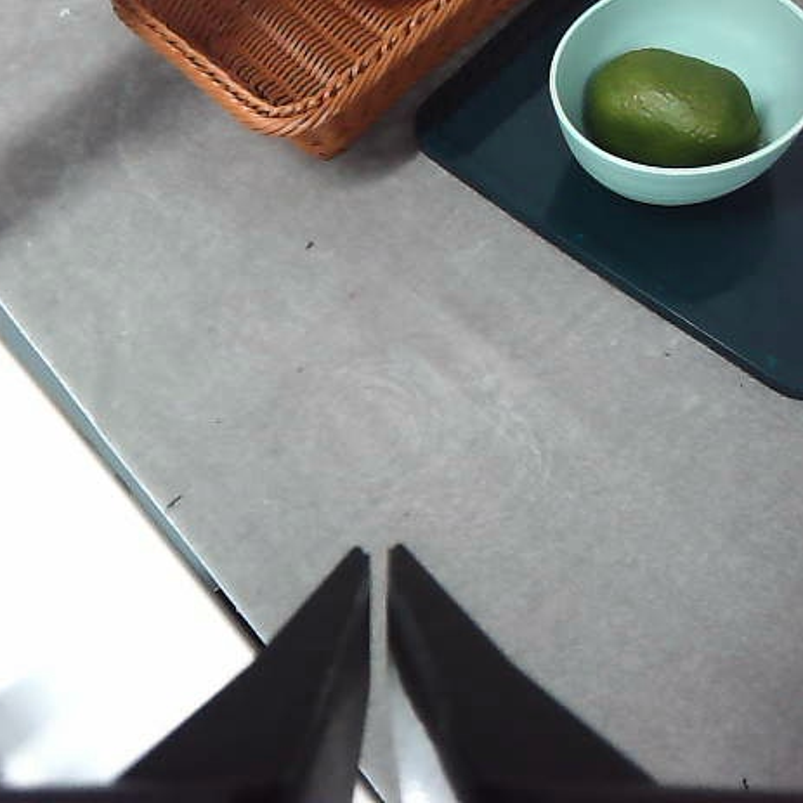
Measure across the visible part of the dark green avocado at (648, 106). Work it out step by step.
Real size ≈ 8.1 cm
Endpoints: (583, 98), (758, 120)
Apparent size = √((758 − 583)² + (120 − 98)²) = 176 px
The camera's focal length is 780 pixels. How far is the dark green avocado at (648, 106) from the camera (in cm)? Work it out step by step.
Depth = focal length × real size / apparent size = 780 × 8.1 / 176 = 35.9 cm
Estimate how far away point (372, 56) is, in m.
0.397
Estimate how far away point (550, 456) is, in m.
0.359
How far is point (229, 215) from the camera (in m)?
0.458
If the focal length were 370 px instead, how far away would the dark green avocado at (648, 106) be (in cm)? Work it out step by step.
Depth = focal length × real size / apparent size = 370 × 8.1 / 176 = 17.0 cm
